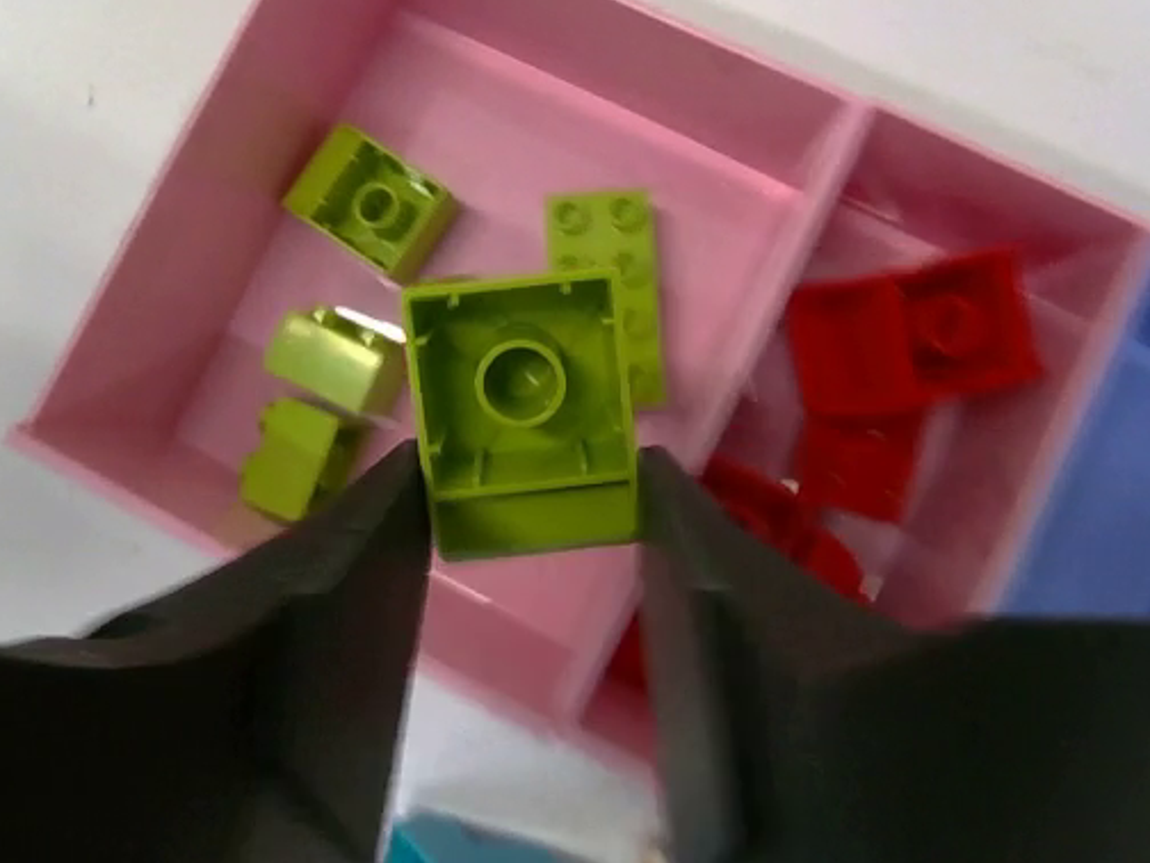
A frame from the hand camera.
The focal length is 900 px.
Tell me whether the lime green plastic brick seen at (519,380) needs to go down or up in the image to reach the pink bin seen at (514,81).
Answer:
up
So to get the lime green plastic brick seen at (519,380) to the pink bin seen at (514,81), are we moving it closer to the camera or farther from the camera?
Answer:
farther
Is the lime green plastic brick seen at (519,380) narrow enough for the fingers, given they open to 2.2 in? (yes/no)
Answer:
yes
